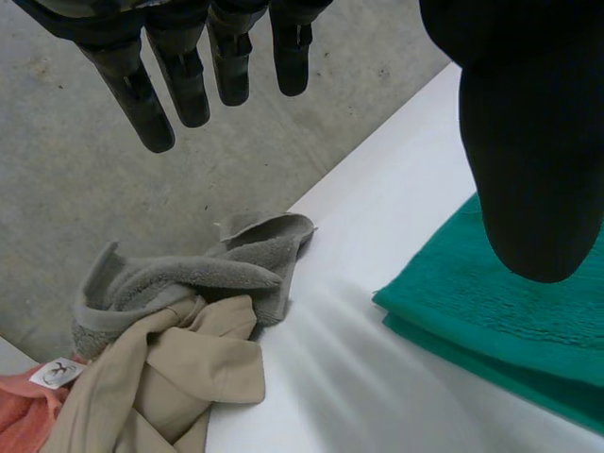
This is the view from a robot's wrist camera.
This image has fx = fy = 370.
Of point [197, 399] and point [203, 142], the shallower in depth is point [197, 399].
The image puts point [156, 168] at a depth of 60.6 centimeters.
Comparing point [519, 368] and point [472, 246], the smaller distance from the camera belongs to point [519, 368].
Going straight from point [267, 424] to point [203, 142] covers 48.1 centimeters.
